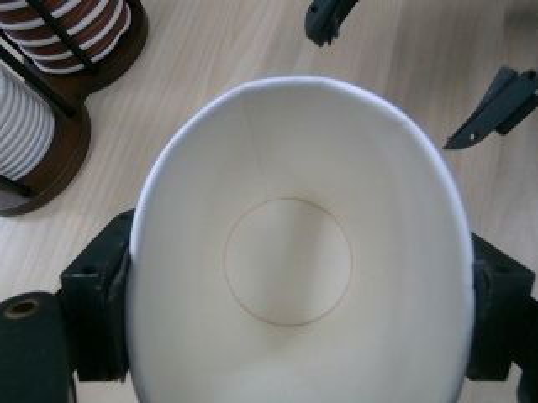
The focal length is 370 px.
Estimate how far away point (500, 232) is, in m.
0.186
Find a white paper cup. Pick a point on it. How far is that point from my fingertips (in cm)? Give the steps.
Where the fingertips would meet: pixel (278, 226), depth ~ 11.4 cm
White paper cup: pixel (303, 252), depth ~ 11.5 cm
Ahead = object depth - fingertip depth = 11.5 - 11.4 = 0.1 cm
Right of the fingertips ~ 0.8 cm
Down from the fingertips ~ 0.9 cm
Distance = sqrt(ahead**2 + right**2 + down**2) = sqrt(0.1**2 + 0.8**2 + 0.9**2) = 1.2 cm
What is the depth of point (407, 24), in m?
0.241
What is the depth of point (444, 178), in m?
0.071
